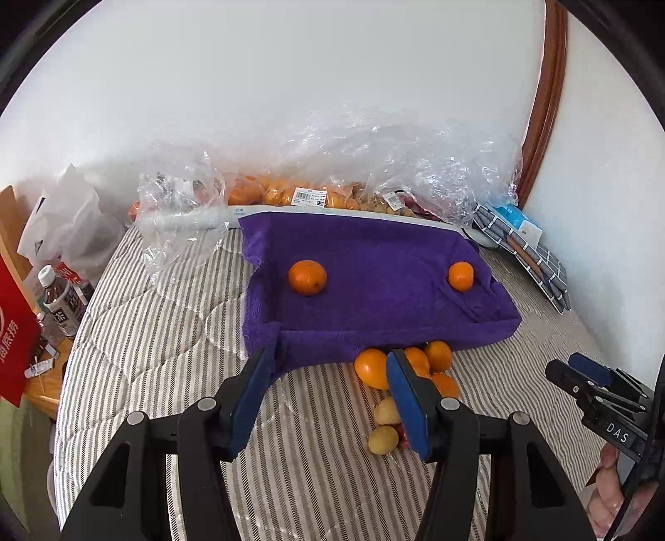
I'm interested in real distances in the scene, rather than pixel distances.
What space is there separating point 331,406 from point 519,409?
0.743ft

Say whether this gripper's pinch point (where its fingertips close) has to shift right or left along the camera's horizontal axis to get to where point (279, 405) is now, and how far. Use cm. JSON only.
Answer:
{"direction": "left", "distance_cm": 4.2}

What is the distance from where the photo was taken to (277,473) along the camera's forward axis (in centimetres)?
15.6

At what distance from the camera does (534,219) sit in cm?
58.4

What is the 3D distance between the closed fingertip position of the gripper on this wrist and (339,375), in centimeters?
11.2

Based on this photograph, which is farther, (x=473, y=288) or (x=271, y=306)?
(x=473, y=288)

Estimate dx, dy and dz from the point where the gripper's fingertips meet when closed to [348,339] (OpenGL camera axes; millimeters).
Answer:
(17, -10, -90)

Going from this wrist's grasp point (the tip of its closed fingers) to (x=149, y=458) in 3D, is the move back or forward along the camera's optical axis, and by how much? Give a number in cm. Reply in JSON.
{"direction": "back", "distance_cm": 8.1}

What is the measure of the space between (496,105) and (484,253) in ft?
1.233

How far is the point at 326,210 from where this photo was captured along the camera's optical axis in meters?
0.385

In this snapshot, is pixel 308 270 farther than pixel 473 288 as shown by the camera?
No

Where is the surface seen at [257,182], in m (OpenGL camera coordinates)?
(-0.133, 0.198, -0.437)

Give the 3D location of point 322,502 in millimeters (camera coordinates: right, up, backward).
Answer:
(-5, -163, -143)

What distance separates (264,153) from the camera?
428 mm

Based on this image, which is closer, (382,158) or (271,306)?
(271,306)

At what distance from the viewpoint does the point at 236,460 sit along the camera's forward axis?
159 mm

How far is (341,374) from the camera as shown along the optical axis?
0.232 m

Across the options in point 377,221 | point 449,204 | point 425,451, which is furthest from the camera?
point 449,204

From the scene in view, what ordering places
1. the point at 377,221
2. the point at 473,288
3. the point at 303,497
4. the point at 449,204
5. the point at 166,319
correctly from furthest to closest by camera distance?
the point at 449,204, the point at 377,221, the point at 473,288, the point at 166,319, the point at 303,497

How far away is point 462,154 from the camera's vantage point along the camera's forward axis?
0.391 meters

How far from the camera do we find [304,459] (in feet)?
0.553

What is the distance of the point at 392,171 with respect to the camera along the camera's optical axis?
1.504 feet

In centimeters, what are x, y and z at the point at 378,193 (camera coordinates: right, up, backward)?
(9.2, 17.4, -44.4)

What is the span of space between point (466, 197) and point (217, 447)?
0.517 meters

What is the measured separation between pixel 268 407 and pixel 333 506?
0.332 ft

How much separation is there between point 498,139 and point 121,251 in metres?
0.751

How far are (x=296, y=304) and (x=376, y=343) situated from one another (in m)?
0.098
